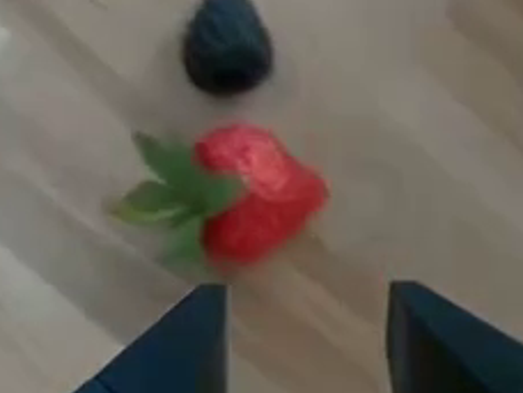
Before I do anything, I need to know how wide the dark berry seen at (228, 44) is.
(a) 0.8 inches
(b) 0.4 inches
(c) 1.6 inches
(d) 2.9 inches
a
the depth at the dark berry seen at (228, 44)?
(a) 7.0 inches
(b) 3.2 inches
a
